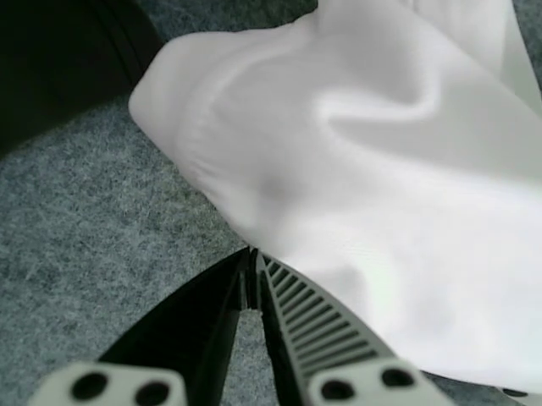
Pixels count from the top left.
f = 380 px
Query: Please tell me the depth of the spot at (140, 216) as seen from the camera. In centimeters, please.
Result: 15.9 centimeters.
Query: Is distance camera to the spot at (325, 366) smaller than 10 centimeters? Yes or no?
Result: Yes.
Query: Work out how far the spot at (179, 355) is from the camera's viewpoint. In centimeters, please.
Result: 8.8 centimeters.
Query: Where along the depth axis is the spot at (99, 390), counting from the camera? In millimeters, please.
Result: 75 millimeters.
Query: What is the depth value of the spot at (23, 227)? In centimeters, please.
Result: 15.6 centimeters.
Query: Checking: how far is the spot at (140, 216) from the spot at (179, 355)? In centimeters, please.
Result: 8.2 centimeters.
